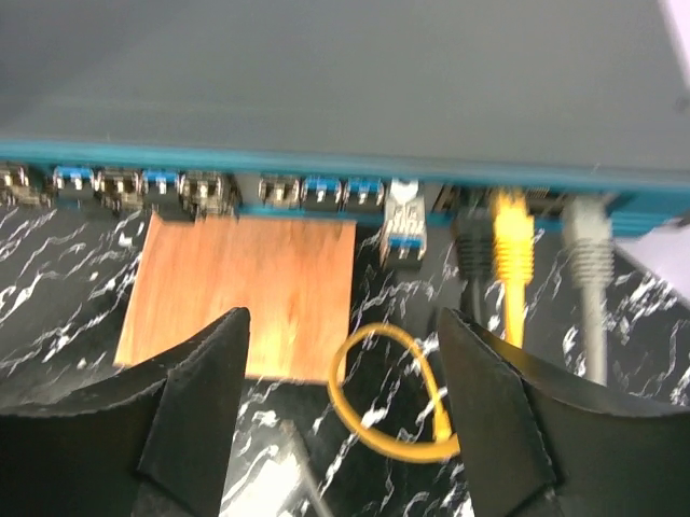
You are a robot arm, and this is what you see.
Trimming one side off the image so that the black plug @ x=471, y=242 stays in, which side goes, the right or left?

left

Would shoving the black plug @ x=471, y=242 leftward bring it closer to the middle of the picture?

yes

